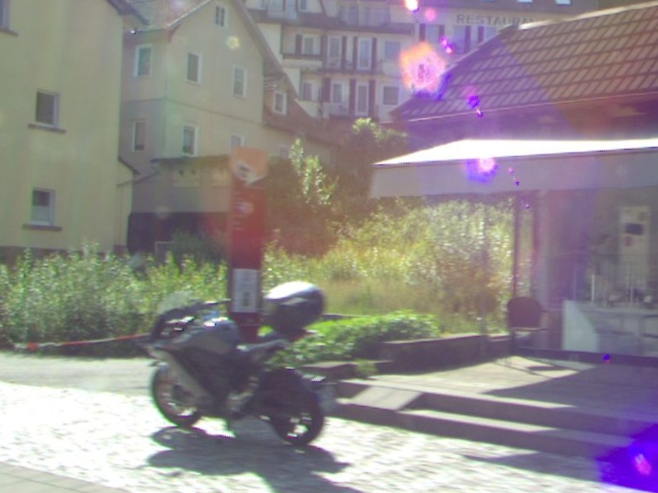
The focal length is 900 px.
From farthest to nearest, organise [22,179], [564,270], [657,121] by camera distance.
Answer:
[22,179] > [564,270] > [657,121]

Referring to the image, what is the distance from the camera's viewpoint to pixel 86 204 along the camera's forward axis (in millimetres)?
40228

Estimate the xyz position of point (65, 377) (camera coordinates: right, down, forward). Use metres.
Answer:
(-3.36, 1.68, 13.20)

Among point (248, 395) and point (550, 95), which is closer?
point (248, 395)

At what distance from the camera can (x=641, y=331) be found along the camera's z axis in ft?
36.3

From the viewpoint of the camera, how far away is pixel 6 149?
37377mm

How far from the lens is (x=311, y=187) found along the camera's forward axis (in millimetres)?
42506

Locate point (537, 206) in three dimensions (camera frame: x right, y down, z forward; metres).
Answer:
(2.99, -0.57, 12.80)

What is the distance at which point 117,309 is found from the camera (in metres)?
19.4

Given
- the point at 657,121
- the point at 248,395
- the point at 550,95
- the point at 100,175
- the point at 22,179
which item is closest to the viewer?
the point at 248,395

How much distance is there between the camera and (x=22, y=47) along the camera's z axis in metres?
37.9

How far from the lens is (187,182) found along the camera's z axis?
46132mm

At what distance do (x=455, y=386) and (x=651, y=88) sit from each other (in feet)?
12.2

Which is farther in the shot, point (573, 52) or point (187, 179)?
point (187, 179)

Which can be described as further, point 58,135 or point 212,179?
point 212,179

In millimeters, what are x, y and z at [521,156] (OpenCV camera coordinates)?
(1841, -836, 8515)

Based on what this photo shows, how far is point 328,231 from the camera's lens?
132 ft

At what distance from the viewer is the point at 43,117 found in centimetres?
4076

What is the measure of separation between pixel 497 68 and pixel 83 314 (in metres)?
11.2

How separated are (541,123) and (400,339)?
354 centimetres

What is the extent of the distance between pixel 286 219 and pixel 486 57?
98.4 ft

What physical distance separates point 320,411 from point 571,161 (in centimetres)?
313

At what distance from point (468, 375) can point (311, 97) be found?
59.0m
